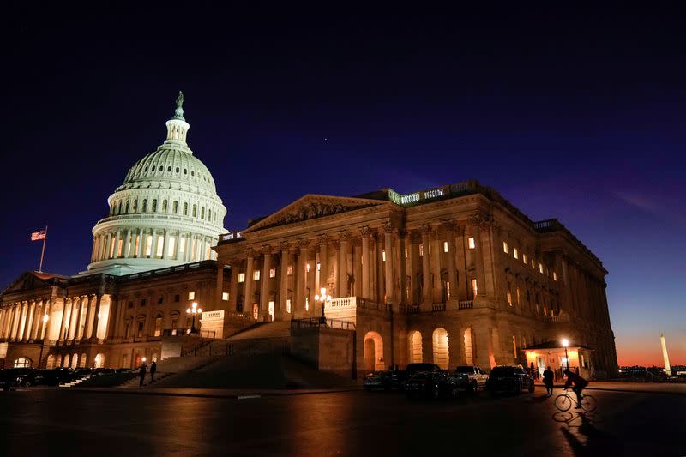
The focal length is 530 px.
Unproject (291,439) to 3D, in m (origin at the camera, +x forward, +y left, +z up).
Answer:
(13.01, 1.28, -5.18)

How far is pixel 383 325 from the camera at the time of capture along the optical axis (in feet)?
173

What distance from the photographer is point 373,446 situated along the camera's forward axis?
1202cm

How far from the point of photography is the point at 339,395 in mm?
31500

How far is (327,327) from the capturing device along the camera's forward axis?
44.9 meters

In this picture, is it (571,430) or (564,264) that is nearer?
(571,430)

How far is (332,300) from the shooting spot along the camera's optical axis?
5056 centimetres

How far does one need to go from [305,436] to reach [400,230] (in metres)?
46.0

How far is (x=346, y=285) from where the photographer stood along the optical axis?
59.0 meters

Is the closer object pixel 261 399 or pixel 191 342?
pixel 261 399

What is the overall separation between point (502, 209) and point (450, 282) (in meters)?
10.8

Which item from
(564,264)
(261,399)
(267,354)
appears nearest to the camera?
(261,399)

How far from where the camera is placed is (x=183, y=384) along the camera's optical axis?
41531mm

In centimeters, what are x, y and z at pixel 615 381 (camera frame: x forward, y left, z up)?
(6034, -3104, -1740)

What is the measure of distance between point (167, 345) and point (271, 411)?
36295 mm

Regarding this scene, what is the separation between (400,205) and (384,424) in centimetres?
4467

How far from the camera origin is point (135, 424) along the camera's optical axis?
16234 millimetres

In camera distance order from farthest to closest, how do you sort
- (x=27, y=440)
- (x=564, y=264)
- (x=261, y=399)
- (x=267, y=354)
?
(x=564, y=264), (x=267, y=354), (x=261, y=399), (x=27, y=440)

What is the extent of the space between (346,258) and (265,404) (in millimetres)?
36394

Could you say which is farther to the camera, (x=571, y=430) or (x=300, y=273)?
(x=300, y=273)

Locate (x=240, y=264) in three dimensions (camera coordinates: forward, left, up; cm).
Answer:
(7250, 1404, -493)

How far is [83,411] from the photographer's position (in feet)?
69.5

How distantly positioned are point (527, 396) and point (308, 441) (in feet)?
71.7
